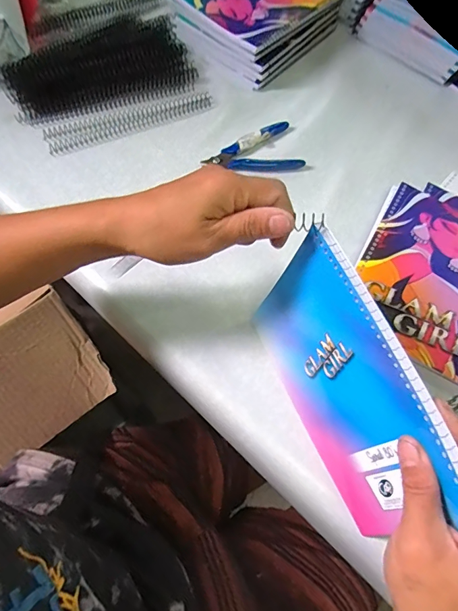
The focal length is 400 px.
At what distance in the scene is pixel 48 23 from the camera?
1.726 ft

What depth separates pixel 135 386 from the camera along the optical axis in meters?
1.068

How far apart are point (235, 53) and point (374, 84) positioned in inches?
8.26

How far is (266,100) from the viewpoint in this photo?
51.4 centimetres

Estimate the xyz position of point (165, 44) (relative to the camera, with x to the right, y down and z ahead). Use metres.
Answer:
(-0.087, -0.355, 0.526)

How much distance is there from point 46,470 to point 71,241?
0.942 feet

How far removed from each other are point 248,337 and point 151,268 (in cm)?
12.1

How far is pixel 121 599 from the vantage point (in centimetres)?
29.8

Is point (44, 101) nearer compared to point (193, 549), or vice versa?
point (193, 549)

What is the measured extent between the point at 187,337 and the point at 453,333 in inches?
10.06

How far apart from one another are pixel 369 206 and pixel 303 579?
0.406m

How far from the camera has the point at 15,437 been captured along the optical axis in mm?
519

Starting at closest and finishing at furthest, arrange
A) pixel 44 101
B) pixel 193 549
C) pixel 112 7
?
pixel 193 549 < pixel 44 101 < pixel 112 7

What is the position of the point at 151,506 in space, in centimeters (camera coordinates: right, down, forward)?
(-8.0, 20.6, 41.1)

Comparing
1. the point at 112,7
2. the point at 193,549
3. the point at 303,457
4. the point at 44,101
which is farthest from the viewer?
the point at 112,7

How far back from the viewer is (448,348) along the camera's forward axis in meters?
0.381

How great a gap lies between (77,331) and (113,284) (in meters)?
0.190

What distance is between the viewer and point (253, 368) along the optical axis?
36.7 cm

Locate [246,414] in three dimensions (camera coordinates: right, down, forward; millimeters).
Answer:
(15, 95, 351)

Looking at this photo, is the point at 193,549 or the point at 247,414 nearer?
the point at 247,414

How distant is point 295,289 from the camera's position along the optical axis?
316 millimetres

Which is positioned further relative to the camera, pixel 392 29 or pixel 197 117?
pixel 392 29

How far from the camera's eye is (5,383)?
50.6cm
